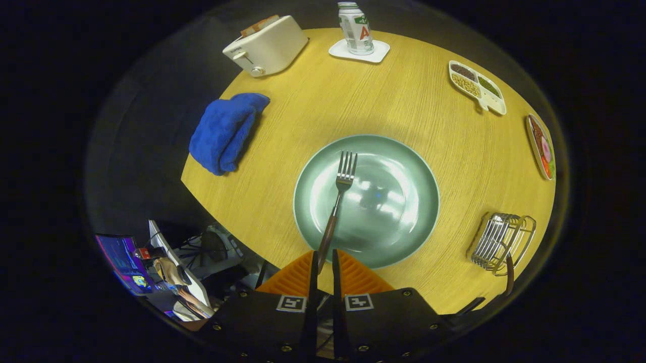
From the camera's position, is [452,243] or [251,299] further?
[452,243]

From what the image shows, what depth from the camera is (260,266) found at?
116.7 cm

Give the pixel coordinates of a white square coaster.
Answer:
(371,57)

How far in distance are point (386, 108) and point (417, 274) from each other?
0.32 m

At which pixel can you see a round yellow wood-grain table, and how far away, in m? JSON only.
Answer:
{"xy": [414, 101], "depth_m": 0.229}

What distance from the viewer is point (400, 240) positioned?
21.1 centimetres

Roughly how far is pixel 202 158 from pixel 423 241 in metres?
0.42

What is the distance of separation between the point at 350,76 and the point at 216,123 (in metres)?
0.29

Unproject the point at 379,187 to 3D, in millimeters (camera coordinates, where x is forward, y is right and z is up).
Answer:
(229, 75, 1)

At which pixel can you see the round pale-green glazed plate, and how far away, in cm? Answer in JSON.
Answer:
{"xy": [404, 161], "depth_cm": 21.7}

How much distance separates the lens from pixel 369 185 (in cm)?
23.3

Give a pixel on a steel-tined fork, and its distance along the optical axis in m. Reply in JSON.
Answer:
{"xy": [342, 187], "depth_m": 0.239}

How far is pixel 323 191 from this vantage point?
0.816 ft

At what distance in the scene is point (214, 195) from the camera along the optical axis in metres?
0.34

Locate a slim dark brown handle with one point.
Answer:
[509,275]

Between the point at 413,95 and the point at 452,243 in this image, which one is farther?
the point at 413,95

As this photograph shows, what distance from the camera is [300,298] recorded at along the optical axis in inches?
2.64

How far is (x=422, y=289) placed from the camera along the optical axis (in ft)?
0.64

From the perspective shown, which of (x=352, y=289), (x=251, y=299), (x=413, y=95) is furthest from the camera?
(x=413, y=95)

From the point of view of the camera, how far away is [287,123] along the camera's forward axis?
29.3cm

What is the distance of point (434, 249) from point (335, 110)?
318 mm

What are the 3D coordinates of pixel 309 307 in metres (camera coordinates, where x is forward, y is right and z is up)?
(0.062, -0.009, -0.069)
